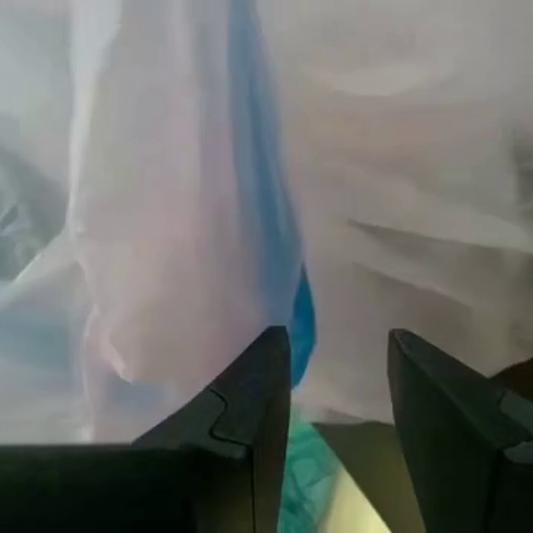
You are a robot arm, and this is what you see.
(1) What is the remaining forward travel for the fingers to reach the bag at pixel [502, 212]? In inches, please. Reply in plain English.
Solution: In the pointing direction, the distance still to close between the jaws and the bag at pixel [502, 212] is 3.1 in.
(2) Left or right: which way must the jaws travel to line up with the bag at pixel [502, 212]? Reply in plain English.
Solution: In the photo, the bag at pixel [502, 212] is found to the right of the gripper.
